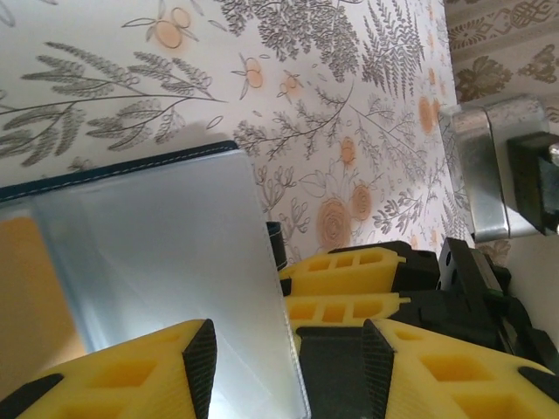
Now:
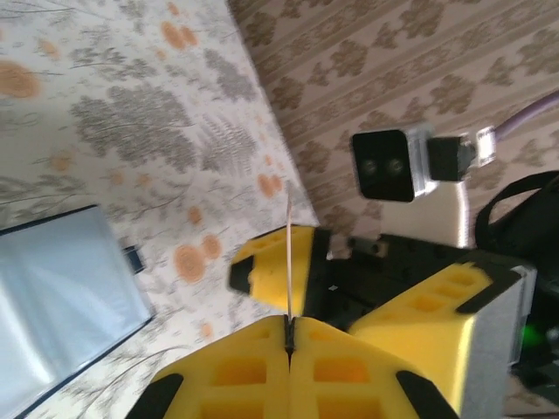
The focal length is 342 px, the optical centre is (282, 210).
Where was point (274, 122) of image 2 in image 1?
[443, 20]
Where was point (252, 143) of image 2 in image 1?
[420, 47]
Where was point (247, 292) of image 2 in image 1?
moved
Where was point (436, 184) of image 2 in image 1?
moved
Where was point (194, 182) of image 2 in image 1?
[352, 97]
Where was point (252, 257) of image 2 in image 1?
moved
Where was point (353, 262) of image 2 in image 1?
moved
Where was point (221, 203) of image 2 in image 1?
[378, 136]
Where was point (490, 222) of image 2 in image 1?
moved
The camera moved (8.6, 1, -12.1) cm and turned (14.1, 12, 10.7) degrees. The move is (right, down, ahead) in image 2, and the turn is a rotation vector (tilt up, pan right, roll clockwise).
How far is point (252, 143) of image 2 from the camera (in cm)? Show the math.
In image 1: (420, 47)
Lens distortion: small
Corrected for the turn = (420, 47) rotated by (-14.1, -12, -10.7) degrees = (314, 133)
Parallax in x = 314 − 252 = 62 px
Pixels from centre = 314 − 282 = 32 px
Depth = (focal length × move right − pixels from centre × move ahead) ÷ parallax = (342 × 8.6 − 32 × (-12.1)) ÷ 62 = (2941.2 − (-387.2)) ÷ 62 = 3328.4 ÷ 62 = 53.7 cm
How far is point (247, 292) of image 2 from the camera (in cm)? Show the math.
In image 1: it moved, so can't triangulate
Depth by eye ≈ 19.1 cm
